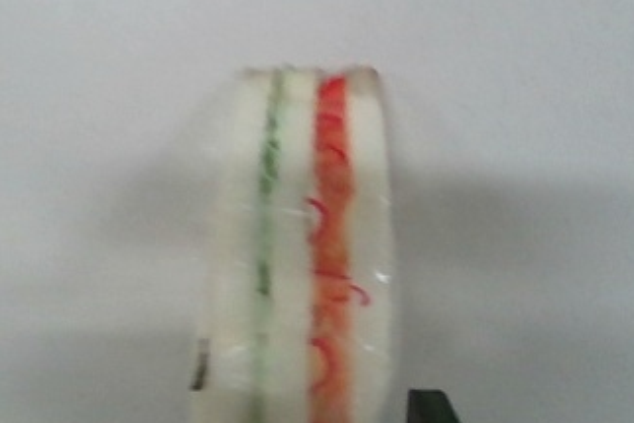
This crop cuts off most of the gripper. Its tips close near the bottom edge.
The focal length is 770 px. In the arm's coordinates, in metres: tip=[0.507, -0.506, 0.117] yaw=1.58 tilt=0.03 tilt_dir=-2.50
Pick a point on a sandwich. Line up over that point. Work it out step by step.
Sandwich: at (300, 307)
Where the gripper would land: (216, 312)
Error right in the image ≈ 0.024 m
Error up in the image ≈ 0.002 m
Image right, in the arm's axes = (cos(yaw), sin(yaw)) = (cos(1.58), sin(1.58)) = (-0.009, 1.000)
Image up, in the arm's axes = (-sin(yaw), cos(yaw)) = (-1.000, -0.009)
Move = error right * image right + error up * image up = 0.024 * (-0.009, 1.000) + 0.002 * (-1.000, -0.009) = (-0.002, 0.024) m
Goal = tip + move = (0.507, -0.506) + (-0.002, 0.024) = (0.505, -0.482) m
Length of the move = sqrt((-0.002)^2 + 0.024^2) = 0.024 m
Lined up before the move (within 0.02 m)? 0.024 >= 0.02, so no
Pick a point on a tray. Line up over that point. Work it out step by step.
Tray: at (16, 71)
Where the gripper would land: (216, 312)
Error right in the image ≈ -0.073 m
Error up in the image ≈ 0.069 m
Image right, in the arm's axes = (cos(yaw), sin(yaw)) = (cos(1.58), sin(1.58)) = (-0.009, 1.000)
Image up, in the arm's axes = (-sin(yaw), cos(yaw)) = (-1.000, -0.009)
Move = error right * image right + error up * image up = -0.073 * (-0.009, 1.000) + 0.069 * (-1.000, -0.009) = (-0.068, -0.074) m
Goal = tip + move = (0.507, -0.506) + (-0.068, -0.074) = (0.439, -0.580) m
Length of the move = sqrt((-0.068)^2 + (-0.074)^2) = 0.100 m
Lined up before the move (within 0.02 m)? 0.100 >= 0.02, so no
